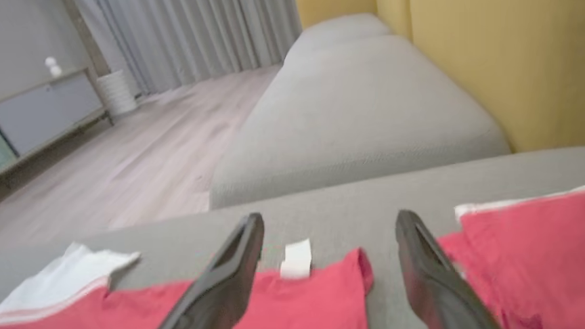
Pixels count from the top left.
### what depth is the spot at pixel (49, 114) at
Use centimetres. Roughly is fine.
about 241 cm

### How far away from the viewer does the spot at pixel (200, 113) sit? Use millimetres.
about 2605 mm

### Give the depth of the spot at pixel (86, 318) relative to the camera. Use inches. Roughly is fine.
about 12 in

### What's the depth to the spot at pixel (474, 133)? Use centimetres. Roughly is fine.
about 54 cm

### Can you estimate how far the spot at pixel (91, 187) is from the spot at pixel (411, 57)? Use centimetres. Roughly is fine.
about 169 cm

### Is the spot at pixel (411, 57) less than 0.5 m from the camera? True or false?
false

